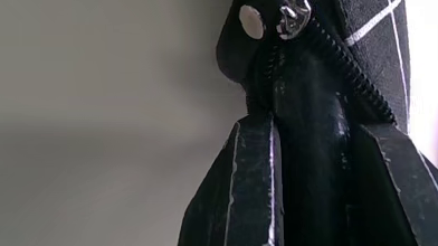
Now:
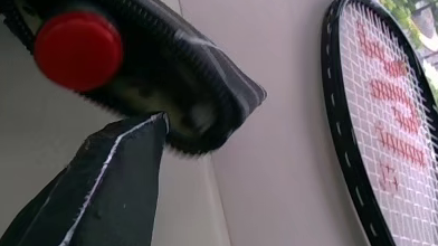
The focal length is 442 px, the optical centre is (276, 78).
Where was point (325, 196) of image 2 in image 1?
hidden
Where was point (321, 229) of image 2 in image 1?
out of view
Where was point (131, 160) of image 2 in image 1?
on the gripper
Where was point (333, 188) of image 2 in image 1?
out of view
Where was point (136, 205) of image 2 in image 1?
on the gripper
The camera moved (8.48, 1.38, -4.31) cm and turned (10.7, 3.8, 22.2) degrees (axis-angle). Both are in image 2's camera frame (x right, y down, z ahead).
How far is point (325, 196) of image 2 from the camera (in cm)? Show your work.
In image 1: hidden, so can't triangulate
Depth ≈ 30.9 cm
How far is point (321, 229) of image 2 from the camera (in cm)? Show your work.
In image 1: out of view, so can't triangulate
Depth ≈ 28.9 cm
